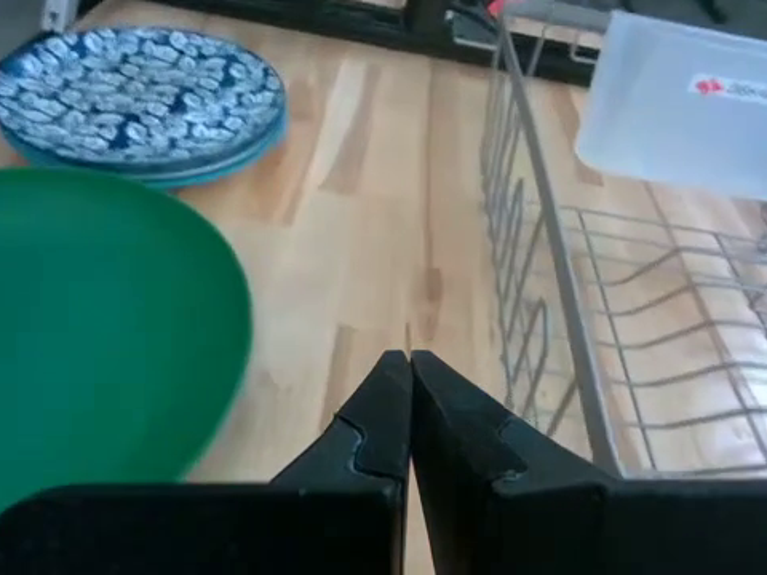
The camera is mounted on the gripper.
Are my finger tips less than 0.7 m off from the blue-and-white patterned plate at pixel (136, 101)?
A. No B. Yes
B
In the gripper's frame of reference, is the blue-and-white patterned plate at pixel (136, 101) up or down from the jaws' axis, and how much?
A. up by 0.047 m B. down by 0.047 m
A
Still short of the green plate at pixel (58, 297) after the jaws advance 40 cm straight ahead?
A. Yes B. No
B
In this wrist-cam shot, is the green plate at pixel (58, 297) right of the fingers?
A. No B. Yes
A
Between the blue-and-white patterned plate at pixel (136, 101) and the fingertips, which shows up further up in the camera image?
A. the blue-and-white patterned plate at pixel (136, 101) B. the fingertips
A
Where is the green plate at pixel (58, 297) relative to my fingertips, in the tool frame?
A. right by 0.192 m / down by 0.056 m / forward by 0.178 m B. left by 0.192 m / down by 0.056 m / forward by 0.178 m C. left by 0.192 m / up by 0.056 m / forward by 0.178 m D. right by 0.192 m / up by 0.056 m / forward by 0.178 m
B
